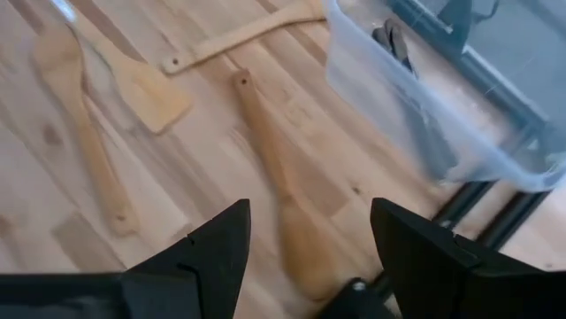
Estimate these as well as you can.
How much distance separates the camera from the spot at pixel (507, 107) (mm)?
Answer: approx. 382 millimeters
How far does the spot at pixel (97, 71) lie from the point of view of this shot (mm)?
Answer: approx. 387 millimeters
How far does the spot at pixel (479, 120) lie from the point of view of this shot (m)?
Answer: approx. 0.390 meters
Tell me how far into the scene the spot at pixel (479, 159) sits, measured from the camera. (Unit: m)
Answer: approx. 0.250 meters
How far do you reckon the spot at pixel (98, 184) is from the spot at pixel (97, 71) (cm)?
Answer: approx. 15.8 centimeters
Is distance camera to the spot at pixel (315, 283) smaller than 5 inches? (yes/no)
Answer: no
